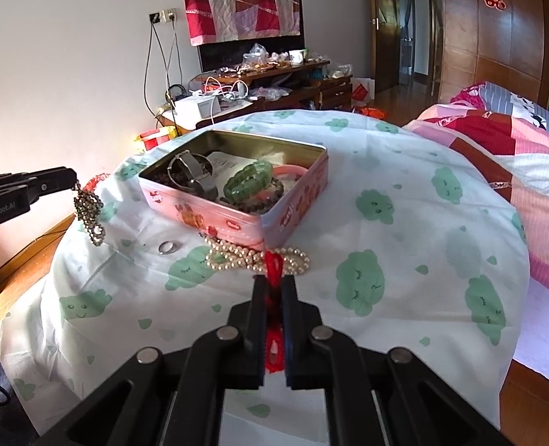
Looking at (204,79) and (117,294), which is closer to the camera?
(117,294)

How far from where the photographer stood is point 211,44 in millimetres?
1240

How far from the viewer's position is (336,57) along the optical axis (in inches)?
83.40

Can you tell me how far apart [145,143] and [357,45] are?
8.010 ft

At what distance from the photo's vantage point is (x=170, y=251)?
25.3 cm

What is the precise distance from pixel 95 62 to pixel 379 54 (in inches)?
119.35

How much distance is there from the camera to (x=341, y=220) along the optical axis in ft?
0.873

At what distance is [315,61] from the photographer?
1.504 m

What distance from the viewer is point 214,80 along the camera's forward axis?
1.327m

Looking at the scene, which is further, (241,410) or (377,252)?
(377,252)

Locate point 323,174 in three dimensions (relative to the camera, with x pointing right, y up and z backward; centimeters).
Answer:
(5.9, 5.8, -30.0)

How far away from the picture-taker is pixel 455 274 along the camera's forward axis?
19.1cm

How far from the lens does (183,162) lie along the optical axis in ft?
1.028

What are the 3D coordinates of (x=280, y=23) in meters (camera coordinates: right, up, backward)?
(0.049, 1.408, -1.425)

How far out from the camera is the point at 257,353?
6.7 cm

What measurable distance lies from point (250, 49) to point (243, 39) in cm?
10.4

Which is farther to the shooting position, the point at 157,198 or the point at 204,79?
the point at 204,79

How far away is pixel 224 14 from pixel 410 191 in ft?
5.061

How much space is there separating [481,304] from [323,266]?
0.500ft

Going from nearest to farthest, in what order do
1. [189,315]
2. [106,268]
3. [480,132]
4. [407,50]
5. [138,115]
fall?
[189,315]
[106,268]
[480,132]
[138,115]
[407,50]

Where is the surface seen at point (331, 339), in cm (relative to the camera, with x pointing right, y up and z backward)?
(1.7, -3.4, -6.9)

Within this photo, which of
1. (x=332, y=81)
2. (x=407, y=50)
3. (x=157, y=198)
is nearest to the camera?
(x=157, y=198)

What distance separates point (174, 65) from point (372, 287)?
163.3 centimetres
